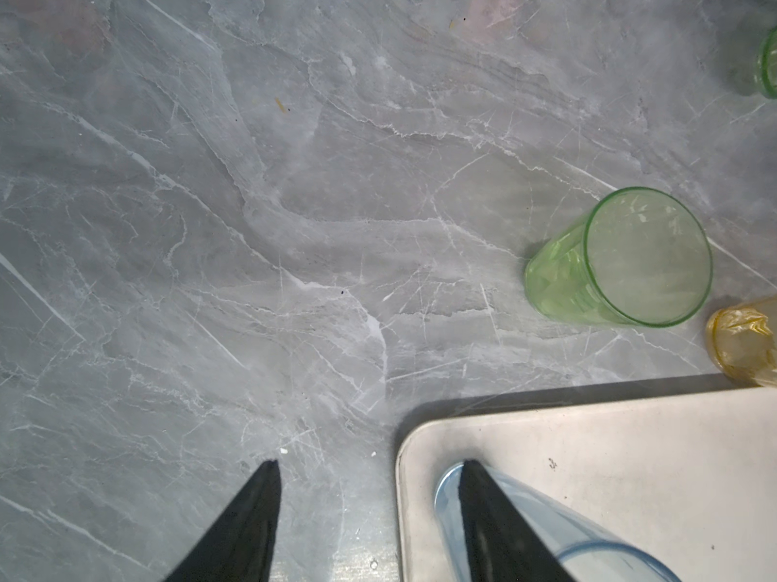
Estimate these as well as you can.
Q: Compute the lateral displacement of the beige tray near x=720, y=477 from the center of the fingertips.
A: right: 28.9 cm
Q: Distance the end effector must still advance to draw level with the beige tray?
A: 11.3 cm
